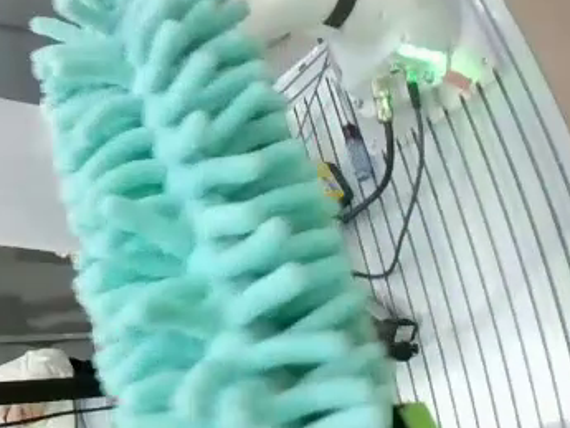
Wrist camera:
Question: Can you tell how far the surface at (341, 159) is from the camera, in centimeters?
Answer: Approximately 89.6 cm.

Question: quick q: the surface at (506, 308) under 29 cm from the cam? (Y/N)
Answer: N

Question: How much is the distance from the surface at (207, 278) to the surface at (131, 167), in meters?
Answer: Around 0.037 m.

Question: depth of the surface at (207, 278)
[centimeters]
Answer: The surface at (207, 278) sits about 14.3 cm away.

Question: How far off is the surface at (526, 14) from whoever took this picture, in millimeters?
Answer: That's 512 mm.

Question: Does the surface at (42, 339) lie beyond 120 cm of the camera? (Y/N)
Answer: Y

